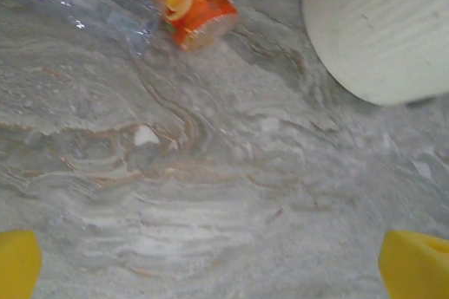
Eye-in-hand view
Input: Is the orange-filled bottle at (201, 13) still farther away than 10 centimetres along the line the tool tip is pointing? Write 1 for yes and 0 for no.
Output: 1
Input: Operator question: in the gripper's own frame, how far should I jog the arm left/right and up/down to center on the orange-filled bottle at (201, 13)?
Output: left: 0.6 centimetres; up: 3.1 centimetres
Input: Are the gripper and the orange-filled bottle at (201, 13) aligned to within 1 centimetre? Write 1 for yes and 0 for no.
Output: 0
